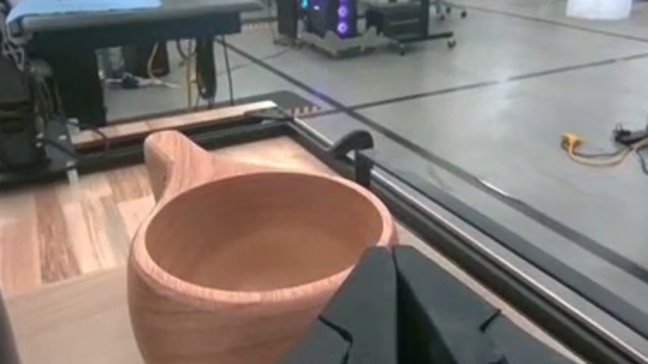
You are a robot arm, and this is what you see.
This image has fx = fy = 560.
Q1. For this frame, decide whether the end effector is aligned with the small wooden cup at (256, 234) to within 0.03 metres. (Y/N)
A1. N

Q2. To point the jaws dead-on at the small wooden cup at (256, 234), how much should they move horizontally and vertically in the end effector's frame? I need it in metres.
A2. 0.040 metres to the left; 0.048 metres down

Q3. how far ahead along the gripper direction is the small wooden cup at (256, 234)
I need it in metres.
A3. 0.105 metres

